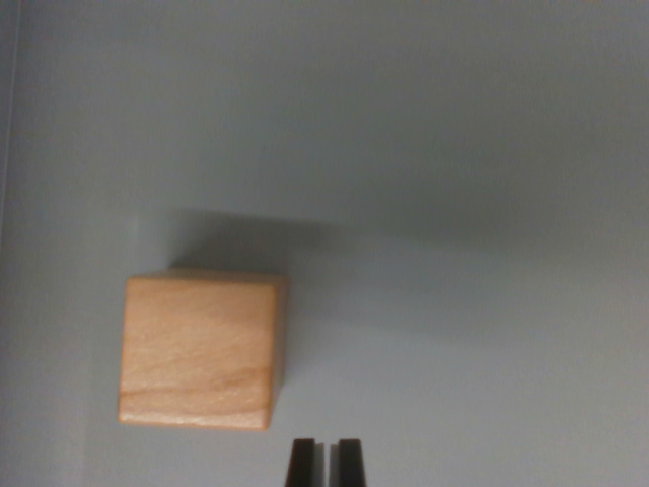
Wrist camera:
Input: Depth reading at pixel <224, 252>? Give it in cm. Number only.
Output: 22.0
Input: Pixel <99, 103> — depth? Give it in cm. Number only.
Output: 21.8
Input: What's the camera depth reading for pixel <9, 460>? Give it in cm. Number only.
Output: 22.3
